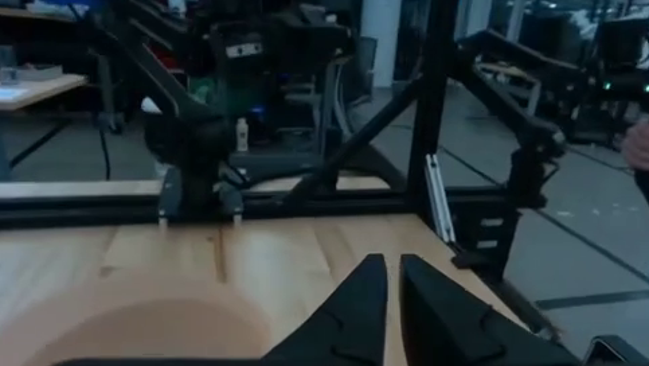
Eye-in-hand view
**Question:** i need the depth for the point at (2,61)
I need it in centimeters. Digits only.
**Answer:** 184.2

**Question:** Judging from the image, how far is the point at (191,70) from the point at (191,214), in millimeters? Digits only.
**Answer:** 215

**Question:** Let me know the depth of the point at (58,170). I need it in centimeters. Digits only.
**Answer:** 288.8

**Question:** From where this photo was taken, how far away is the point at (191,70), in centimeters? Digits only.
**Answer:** 58.3

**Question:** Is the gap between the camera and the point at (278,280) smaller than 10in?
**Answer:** nope

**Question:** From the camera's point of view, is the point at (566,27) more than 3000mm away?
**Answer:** yep

